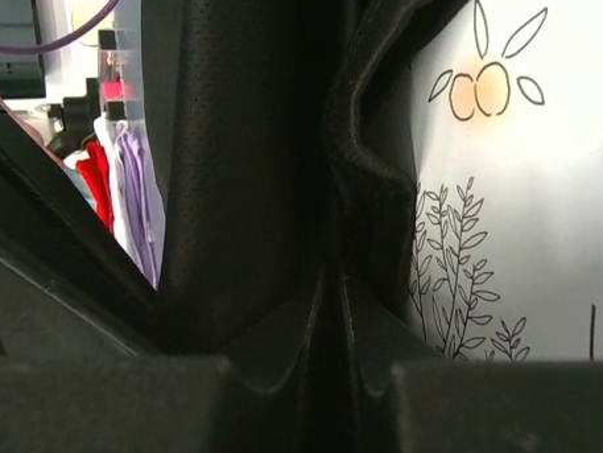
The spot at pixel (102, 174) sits 683 mm from the camera.
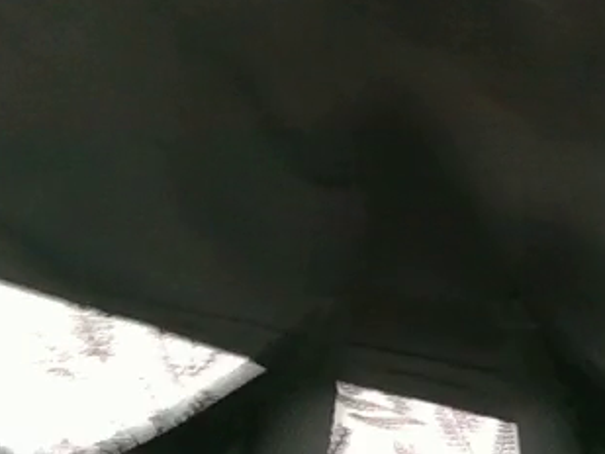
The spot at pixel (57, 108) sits 146 mm from the camera.
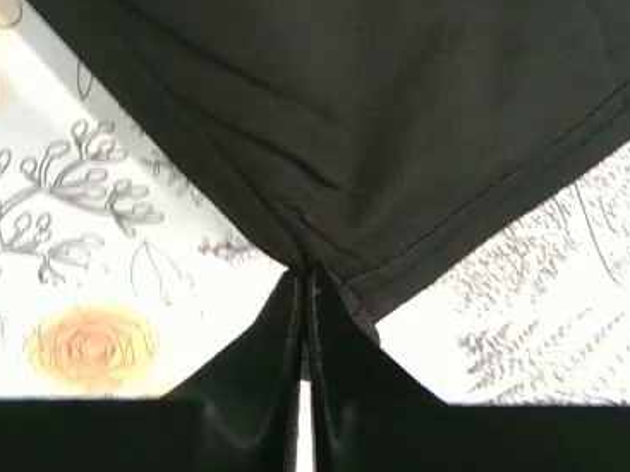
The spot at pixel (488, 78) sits 175 mm from the camera.
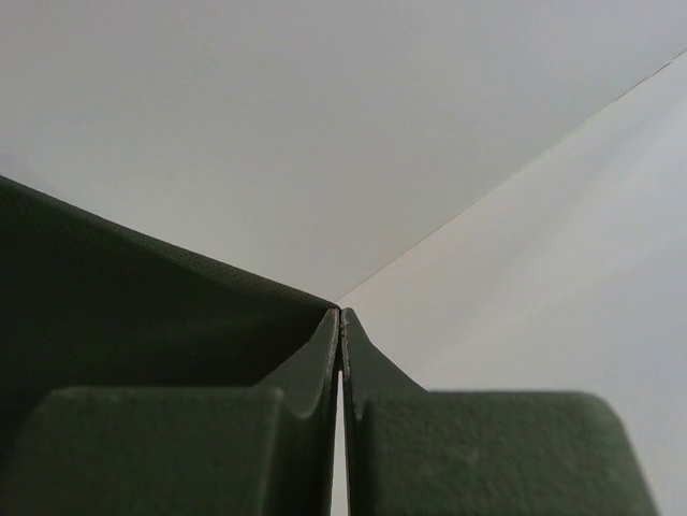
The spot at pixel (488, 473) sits 30 mm from the camera.
